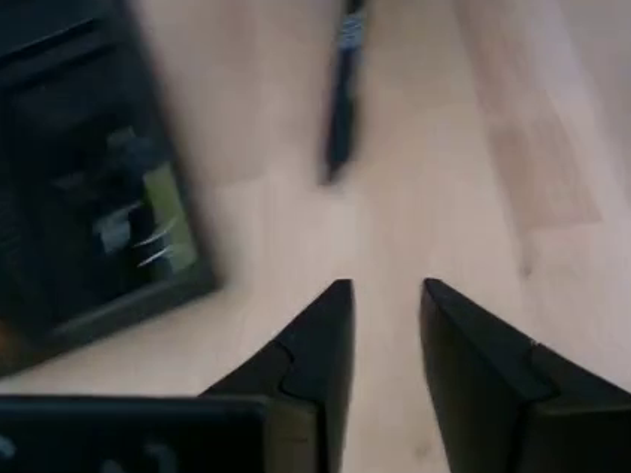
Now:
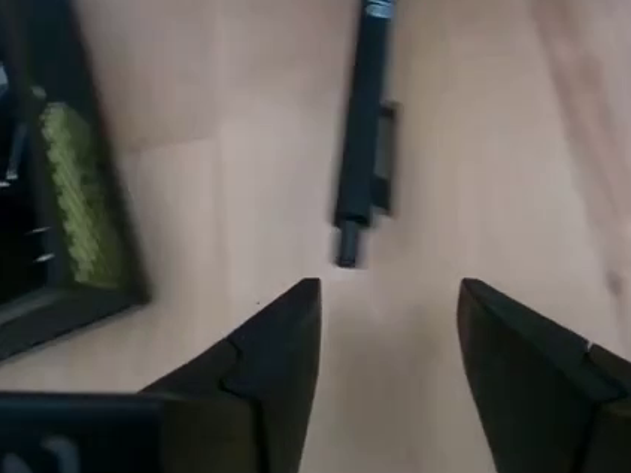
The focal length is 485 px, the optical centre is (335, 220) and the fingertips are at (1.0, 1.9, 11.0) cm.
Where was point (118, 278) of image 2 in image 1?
[200, 273]
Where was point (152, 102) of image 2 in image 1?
[218, 153]
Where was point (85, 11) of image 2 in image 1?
[167, 91]
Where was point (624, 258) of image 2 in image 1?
[532, 253]
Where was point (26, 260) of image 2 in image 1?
[144, 261]
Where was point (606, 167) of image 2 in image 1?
[520, 194]
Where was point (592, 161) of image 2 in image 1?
[512, 190]
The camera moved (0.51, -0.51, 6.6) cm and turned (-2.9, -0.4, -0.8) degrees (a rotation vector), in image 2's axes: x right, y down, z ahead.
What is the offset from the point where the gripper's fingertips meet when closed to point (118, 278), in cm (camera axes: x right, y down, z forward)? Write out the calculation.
Same point in image 1: (200, 273)
Lens distortion: small
Corrected for the turn = (200, 273) rotated by (2.9, 0.4, 0.8) degrees = (204, 246)
Shift in x = 204 − 118 = 86 px
Pixels from centre = 204 − 335 = -131 px
Depth = (focal length × move right − pixels from centre × move ahead) ÷ shift = (485 × 0.51 − (-131) × 6.6) ÷ 86 = (247.35 − (-864.6)) ÷ 86 = 1111.95 ÷ 86 = 12.9 cm
Right of the camera = (x − centre x) × depth ÷ focal length = (118 − 335) × 12.9 ÷ 485 = -5.8 cm
Down from the camera = (y − centre y) × depth ÷ focal length = (278 − 220) × 12.9 ÷ 485 = 1.5 cm
Offset = (right, down, depth) − fingertips = (-5.8, 1.5, 12.9) − (1.0, 1.9, 11.0) = (-6.8, -0.4, 1.9) cm
Between the fingers? no
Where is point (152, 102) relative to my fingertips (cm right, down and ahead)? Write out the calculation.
Same point in image 1: (218, 153)
Lens distortion: small
Corrected for the turn = (218, 153) rotated by (2.9, 0.4, 0.8) degrees = (222, 126)
Shift in x = 222 − 152 = 70 px
Pixels from centre = 222 − 335 = -113 px
Depth = (focal length × move right − pixels from centre × move ahead) ÷ shift = (485 × 0.51 − (-113) × 6.6) ÷ 70 = (247.35 − (-745.8)) ÷ 70 = 993.15 ÷ 70 = 14.2 cm
Right of the camera = (x − centre x) × depth ÷ focal length = (152 − 335) × 14.2 ÷ 485 = -5.4 cm
Down from the camera = (y − centre y) × depth ÷ focal length = (102 − 220) × 14.2 ÷ 485 = -3.5 cm
Offset = (right, down, depth) − fingertips = (-5.4, -3.5, 14.2) − (1.0, 1.9, 11.0) = (-6.4, -5.4, 3.2) cm
Between the fingers? no
